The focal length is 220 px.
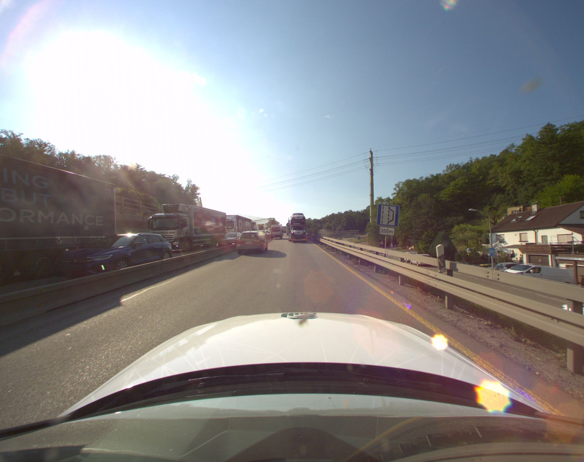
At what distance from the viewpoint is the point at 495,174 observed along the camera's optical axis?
67018 millimetres

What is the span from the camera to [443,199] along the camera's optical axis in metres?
73.9

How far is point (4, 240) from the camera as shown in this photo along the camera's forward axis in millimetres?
6697

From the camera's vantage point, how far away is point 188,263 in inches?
389

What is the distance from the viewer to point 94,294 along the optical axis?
524 cm

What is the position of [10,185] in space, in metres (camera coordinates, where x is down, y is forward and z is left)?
(-1.35, 6.82, 8.91)

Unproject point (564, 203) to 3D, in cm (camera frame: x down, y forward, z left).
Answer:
(-389, 3298, -4057)

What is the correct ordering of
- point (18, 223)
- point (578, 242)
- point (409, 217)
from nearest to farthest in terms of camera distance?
point (18, 223), point (578, 242), point (409, 217)

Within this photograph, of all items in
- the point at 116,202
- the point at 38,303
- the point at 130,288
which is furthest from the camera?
the point at 116,202

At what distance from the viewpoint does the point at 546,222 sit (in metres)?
27.3

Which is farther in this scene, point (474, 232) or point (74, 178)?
point (474, 232)

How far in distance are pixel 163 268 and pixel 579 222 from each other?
41602mm

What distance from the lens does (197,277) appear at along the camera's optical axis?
7503mm

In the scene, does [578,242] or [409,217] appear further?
[409,217]

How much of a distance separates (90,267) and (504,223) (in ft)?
159

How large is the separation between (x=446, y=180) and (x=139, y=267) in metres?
95.4

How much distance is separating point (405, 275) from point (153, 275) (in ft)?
25.9

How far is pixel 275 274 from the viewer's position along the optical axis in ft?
25.3

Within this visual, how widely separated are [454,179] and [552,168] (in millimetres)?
39520

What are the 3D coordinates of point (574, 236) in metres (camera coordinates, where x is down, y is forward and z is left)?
(0.76, 23.77, -30.28)

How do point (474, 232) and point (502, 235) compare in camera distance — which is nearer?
point (502, 235)

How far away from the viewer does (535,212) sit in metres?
31.2

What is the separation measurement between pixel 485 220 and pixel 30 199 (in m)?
74.2
